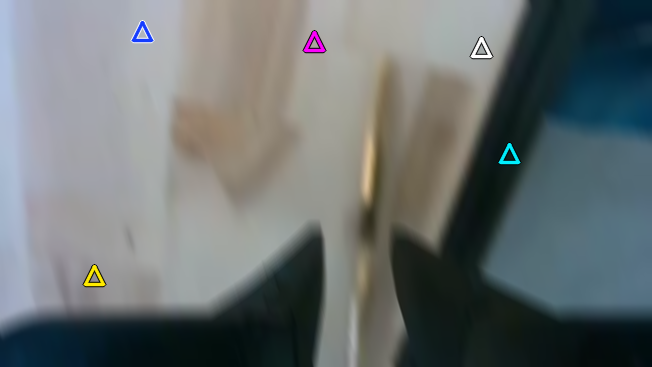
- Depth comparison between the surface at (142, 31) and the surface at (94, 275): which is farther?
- The surface at (94, 275)
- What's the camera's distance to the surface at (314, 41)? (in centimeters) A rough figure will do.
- Roughly 10 cm
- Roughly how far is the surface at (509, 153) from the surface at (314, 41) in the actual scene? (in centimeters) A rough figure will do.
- Roughly 7 cm
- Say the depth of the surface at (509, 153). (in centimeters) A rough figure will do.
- Roughly 11 cm
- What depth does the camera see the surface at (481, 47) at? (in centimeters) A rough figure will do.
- Roughly 10 cm
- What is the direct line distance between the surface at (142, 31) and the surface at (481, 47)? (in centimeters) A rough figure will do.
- Roughly 10 cm
